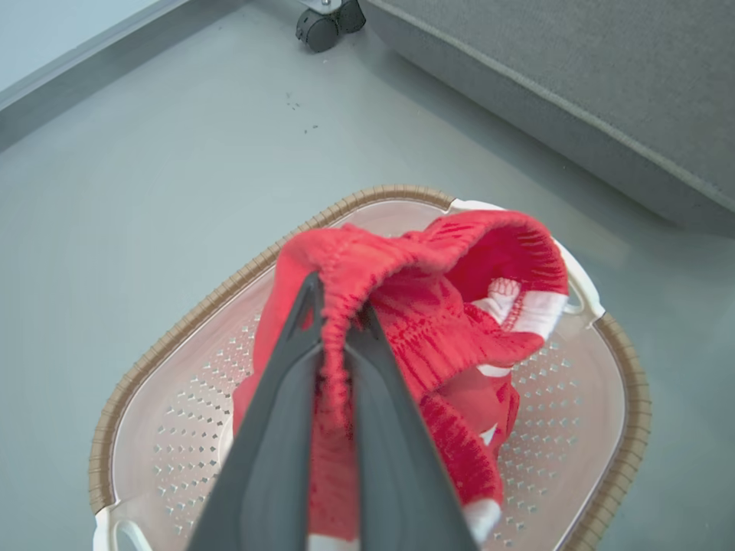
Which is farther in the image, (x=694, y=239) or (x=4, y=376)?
(x=694, y=239)

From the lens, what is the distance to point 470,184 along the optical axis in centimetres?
46.1

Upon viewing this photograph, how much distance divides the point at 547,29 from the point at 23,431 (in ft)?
2.02

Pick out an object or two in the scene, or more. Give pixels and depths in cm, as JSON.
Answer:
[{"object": "floor", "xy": [60, 229], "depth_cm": 42.2}, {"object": "white basket", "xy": [197, 317], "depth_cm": 22.3}]

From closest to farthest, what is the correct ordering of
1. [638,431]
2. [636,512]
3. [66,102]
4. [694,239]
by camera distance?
[638,431]
[636,512]
[694,239]
[66,102]

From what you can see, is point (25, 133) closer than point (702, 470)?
No

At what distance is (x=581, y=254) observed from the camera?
429mm

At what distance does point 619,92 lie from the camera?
1.054 feet

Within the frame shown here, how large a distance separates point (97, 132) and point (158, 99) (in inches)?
3.94

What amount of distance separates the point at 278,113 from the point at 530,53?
313mm

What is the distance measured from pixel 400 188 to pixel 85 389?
14.42 inches

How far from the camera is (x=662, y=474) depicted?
1.144 ft

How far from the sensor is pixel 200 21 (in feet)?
1.89

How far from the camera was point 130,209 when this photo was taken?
43.7 cm

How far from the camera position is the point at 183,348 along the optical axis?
0.23 meters

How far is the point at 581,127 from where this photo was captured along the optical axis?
37.1cm

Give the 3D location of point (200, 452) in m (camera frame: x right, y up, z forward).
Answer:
(-0.118, -0.127, 0.256)

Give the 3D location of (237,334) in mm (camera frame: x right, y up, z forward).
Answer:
(-92, -42, 260)
